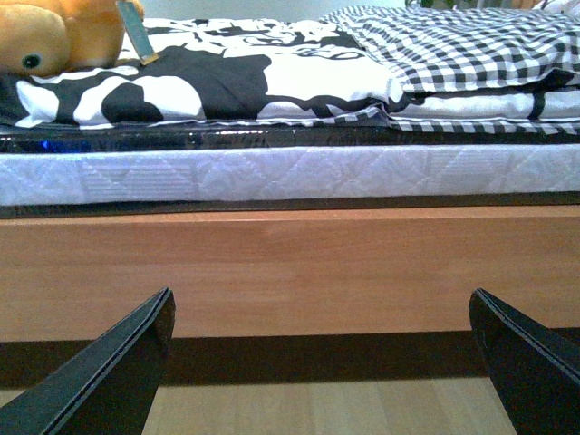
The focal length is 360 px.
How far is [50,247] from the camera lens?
0.36m

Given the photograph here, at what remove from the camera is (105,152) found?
0.35 metres

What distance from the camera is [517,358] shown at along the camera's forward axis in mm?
81

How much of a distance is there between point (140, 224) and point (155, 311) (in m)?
0.29

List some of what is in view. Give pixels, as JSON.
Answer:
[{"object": "small tag", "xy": [136, 29]}]

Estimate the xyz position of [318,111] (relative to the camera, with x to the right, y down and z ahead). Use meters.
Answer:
(0.029, -0.110, 0.359)

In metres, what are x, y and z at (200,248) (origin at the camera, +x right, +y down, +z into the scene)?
(-0.091, 0.029, 0.370)

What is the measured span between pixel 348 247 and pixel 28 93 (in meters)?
0.36

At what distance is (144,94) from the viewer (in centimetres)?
35.6

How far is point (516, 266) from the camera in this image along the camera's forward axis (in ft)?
1.32

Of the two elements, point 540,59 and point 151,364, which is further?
point 540,59

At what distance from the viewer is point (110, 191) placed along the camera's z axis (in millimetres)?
365

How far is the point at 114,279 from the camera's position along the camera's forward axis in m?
0.38

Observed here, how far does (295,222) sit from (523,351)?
0.943ft

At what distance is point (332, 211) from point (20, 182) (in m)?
0.31

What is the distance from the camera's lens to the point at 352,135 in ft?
1.20

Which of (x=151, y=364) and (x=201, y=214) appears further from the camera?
(x=201, y=214)
